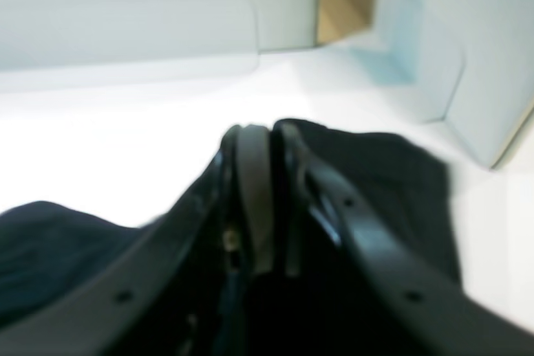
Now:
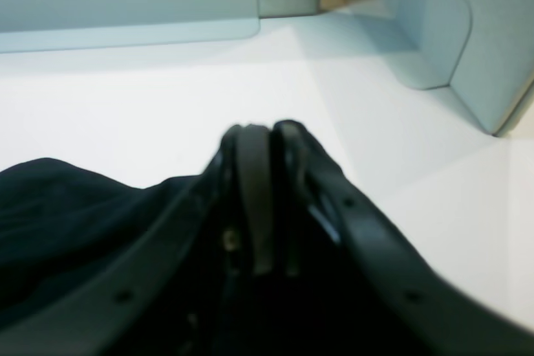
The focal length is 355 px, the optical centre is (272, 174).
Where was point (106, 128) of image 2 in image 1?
[105, 166]
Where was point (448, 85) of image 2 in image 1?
[444, 118]
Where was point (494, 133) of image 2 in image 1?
[491, 166]
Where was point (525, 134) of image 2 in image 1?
[521, 169]
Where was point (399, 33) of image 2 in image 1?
[395, 65]
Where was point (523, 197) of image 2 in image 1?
[524, 235]
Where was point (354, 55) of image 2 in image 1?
[351, 89]
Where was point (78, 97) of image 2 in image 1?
[78, 134]
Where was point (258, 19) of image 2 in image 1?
[258, 54]
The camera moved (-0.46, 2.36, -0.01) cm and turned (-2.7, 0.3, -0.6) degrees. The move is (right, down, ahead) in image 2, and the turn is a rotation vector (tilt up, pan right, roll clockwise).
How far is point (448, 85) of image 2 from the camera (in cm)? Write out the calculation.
Match in image 1: (444, 118)
Lens distortion: small
Corrected for the turn = (444, 118) rotated by (2.7, -0.3, 0.6) degrees = (444, 103)
Parallax in y = 103 - 85 = 18 px
Pixels from centre = 103 - 174 = -71 px
Depth = (focal length · move down - pixels from centre · move ahead) / parallax = (355 · 2.36 - (-71) · (-0.01)) / 18 = (837.8 - 0.71) / 18 = 837.09 / 18 = 46.5 cm
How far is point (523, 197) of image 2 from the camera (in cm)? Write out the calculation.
Match in image 1: (524, 235)
Lens distortion: small
Corrected for the turn = (524, 235) rotated by (2.7, -0.3, 0.6) degrees = (519, 220)
Parallax in y = 220 - 197 = 23 px
Pixels from centre = 220 - 174 = 46 px
Depth = (focal length · move down - pixels from centre · move ahead) / parallax = (355 · 2.36 - 46 · (-0.01)) / 23 = (837.8 - (-0.46)) / 23 = 838.26 / 23 = 36.4 cm
